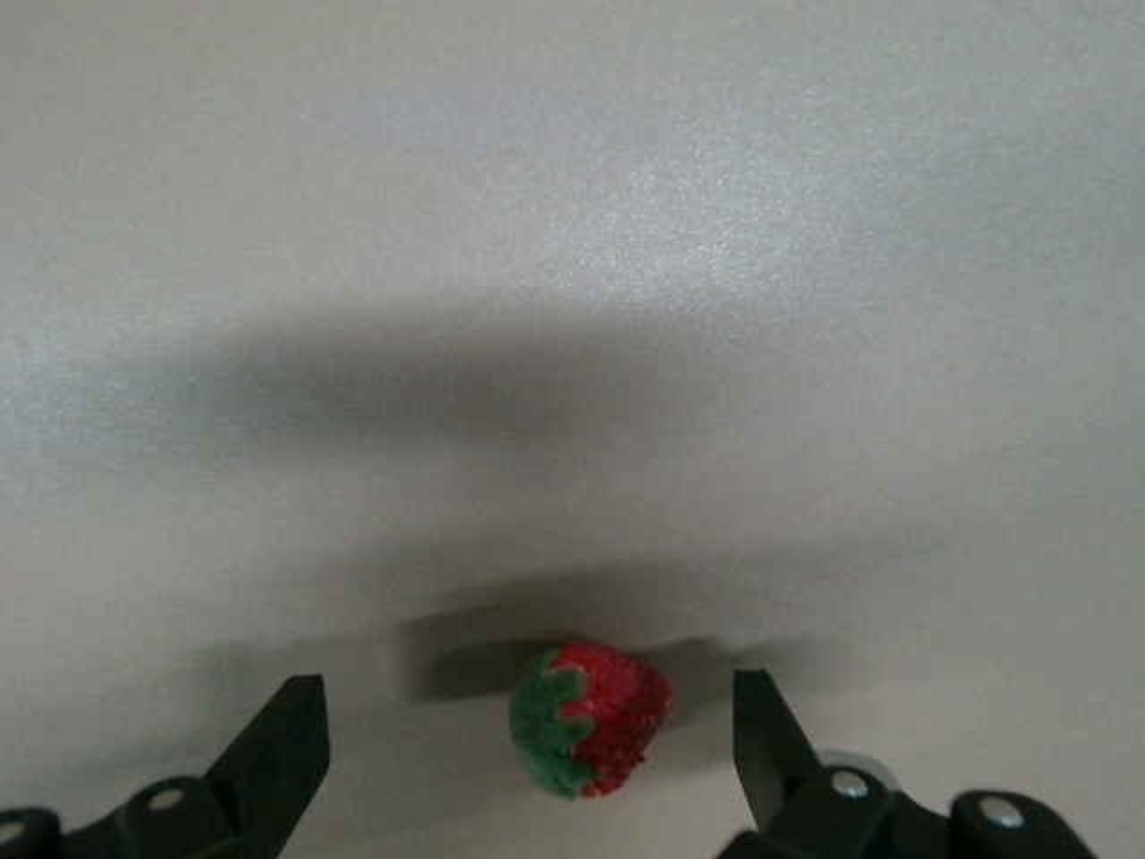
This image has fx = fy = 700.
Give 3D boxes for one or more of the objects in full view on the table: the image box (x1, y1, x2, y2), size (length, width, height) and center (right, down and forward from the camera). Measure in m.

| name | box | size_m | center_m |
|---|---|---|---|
| red toy strawberry | [510, 641, 671, 798] | [0.030, 0.029, 0.024] | [0.002, 0.059, 0.151] |

